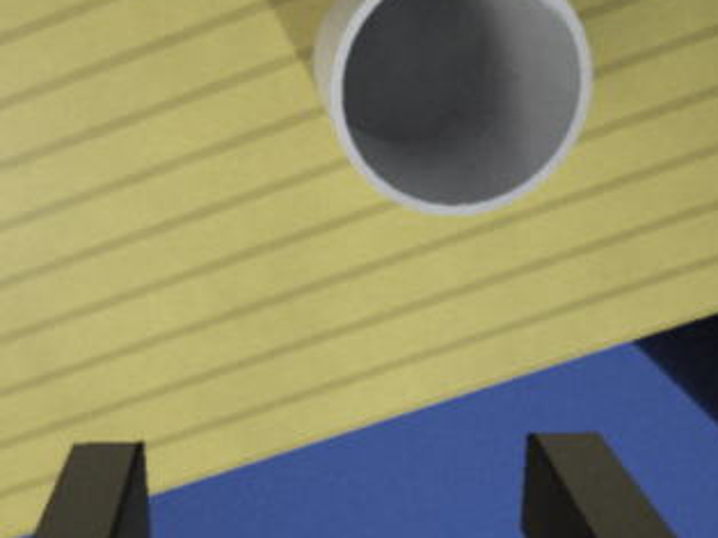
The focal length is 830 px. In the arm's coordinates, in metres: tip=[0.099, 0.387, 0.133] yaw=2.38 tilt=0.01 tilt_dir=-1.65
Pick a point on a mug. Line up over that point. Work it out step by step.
Mug: pixel (453, 62)
Spot straight below the gripper: (302, 204)
Offset right in the picture ≈ 0.063 m
Offset up in the picture ≈ 0.059 m
Picture right, in the arm's axes = (cos(yaw), sin(yaw)) = (cos(2.38), sin(2.38)) = (-0.724, 0.690)
Picture up, in the arm's axes = (-sin(yaw), cos(yaw)) = (-0.690, -0.724)
Move = offset right × picture right + offset up × picture up = 0.063 × (-0.724, 0.690) + 0.059 × (-0.690, -0.724) = (-0.086, 0.001) m
Goal = tip + move = (0.099, 0.387) + (-0.086, 0.001) = (0.013, 0.388) m
Length of the move = √((-0.086)² + 0.001²) = 0.086 m
Lined up before moving (within 0.02 m)? 0.086 ≥ 0.02, so no
